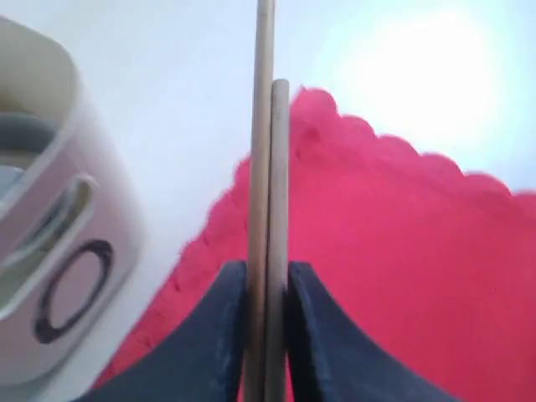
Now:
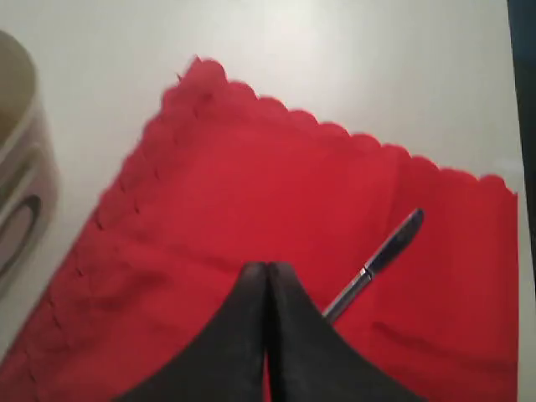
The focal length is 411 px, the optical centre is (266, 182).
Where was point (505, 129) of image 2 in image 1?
out of view
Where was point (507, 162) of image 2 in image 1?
out of view
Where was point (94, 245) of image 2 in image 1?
[165, 306]
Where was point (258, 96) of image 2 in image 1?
[378, 135]
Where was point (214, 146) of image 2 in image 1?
[318, 194]
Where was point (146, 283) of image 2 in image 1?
hidden
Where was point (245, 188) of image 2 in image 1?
[354, 249]
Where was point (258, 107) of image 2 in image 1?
[377, 149]
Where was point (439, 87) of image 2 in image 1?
out of view
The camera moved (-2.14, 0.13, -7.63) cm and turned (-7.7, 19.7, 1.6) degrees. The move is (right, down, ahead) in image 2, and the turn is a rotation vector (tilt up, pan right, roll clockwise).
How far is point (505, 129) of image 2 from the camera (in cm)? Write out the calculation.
Same point in image 1: out of view, so can't triangulate
Estimated depth ≈ 50.7 cm
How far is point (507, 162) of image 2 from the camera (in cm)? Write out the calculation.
Same point in image 1: out of view, so can't triangulate
Estimated depth ≈ 48.3 cm
